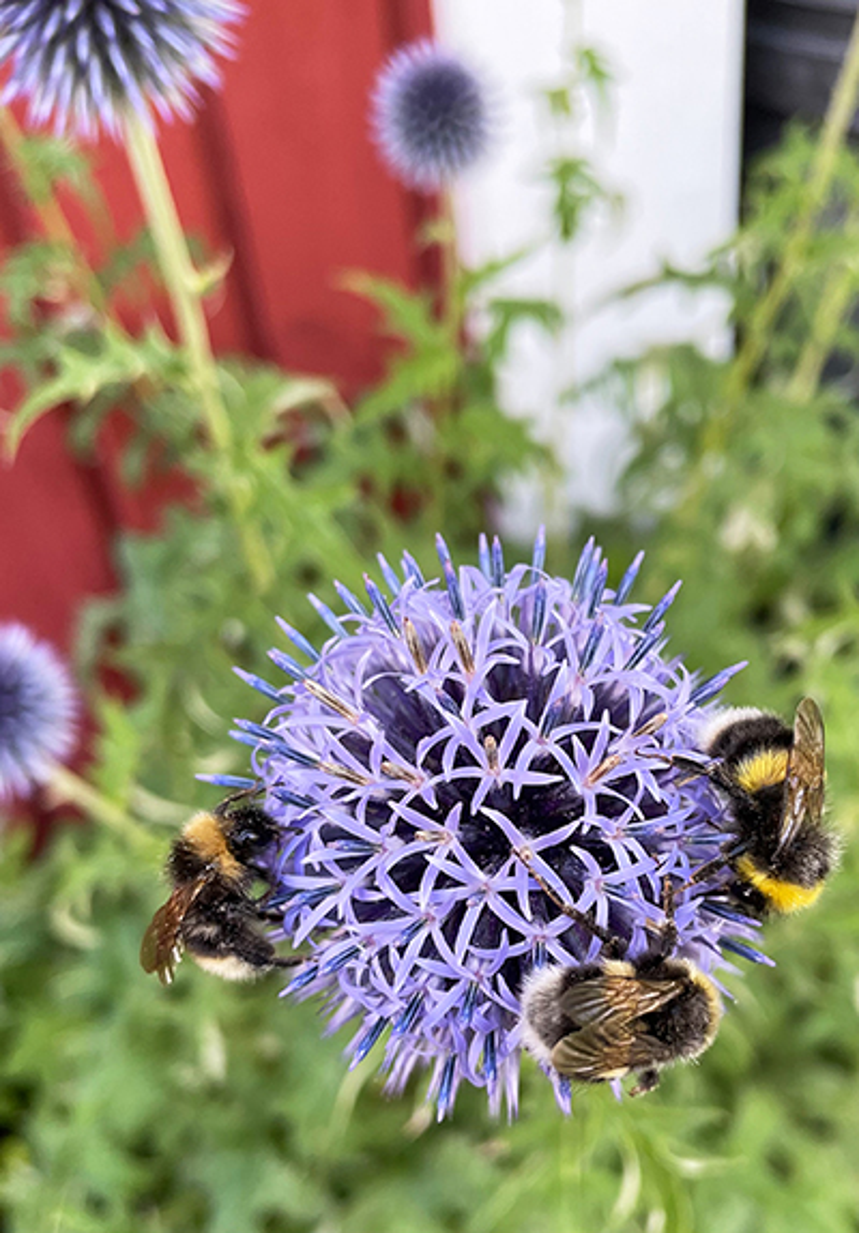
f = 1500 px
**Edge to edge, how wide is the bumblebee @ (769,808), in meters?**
0.007 m.

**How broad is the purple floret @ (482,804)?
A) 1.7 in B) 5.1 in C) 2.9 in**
A

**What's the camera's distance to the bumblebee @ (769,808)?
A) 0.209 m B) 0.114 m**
B

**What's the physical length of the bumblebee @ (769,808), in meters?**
0.015 m.

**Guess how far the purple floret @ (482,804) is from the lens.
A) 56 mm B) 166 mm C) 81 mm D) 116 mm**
D

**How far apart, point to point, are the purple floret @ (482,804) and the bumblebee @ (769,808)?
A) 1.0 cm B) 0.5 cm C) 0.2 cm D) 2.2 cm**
D

